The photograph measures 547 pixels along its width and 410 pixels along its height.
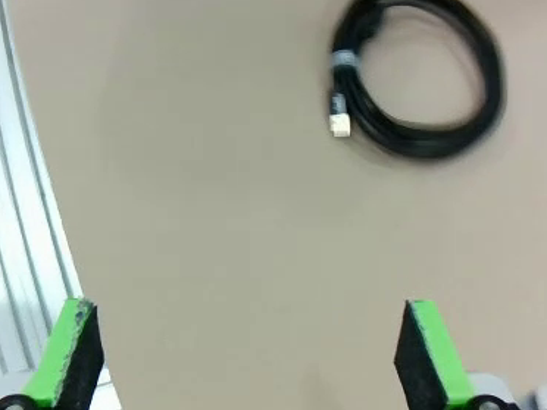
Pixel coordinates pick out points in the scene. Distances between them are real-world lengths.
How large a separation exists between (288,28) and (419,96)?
11.5cm

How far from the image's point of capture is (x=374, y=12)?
401mm

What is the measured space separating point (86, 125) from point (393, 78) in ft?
0.777

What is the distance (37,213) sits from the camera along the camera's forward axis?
490 mm

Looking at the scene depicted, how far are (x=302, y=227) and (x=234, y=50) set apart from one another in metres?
0.143

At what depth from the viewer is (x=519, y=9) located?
0.432m

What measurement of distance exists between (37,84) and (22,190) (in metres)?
0.162

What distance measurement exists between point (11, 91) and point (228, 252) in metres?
0.330

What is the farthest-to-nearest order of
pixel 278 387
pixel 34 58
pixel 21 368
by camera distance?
pixel 21 368, pixel 34 58, pixel 278 387

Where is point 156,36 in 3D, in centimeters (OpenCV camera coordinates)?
(-8.8, -13.1, 38.9)

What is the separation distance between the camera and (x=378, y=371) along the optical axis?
358mm

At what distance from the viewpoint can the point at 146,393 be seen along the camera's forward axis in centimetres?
33.9

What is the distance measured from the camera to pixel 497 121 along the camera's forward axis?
0.395 m

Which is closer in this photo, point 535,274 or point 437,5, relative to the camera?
point 535,274

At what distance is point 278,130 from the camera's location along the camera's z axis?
383 mm

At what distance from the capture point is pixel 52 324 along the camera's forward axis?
47.2 cm

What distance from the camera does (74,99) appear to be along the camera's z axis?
373mm

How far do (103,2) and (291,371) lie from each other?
1.041ft

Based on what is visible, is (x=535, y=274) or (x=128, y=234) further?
(x=535, y=274)

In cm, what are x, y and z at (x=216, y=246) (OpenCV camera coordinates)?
(-3.9, 2.8, 36.3)

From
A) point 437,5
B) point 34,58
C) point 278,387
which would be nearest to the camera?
point 278,387

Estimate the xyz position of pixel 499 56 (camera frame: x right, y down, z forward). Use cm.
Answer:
(18.8, -12.3, 40.2)

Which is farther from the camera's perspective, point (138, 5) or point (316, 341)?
point (138, 5)
